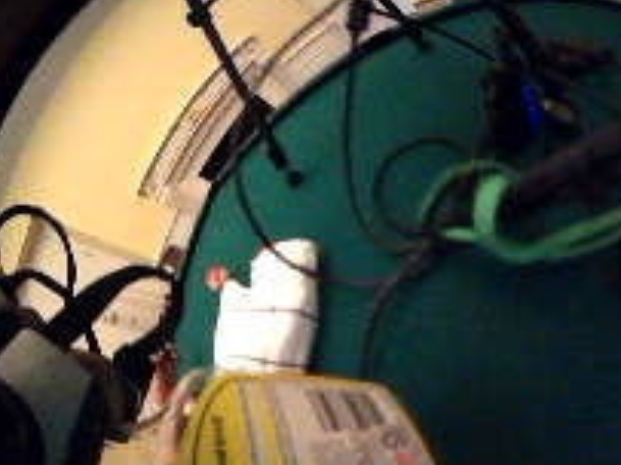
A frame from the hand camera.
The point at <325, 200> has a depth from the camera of 39.4 cm.
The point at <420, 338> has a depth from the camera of 18.0 cm.
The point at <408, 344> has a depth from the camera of 18.5 cm.
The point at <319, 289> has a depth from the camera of 30.0 cm.
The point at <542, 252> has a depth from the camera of 9.7 cm.
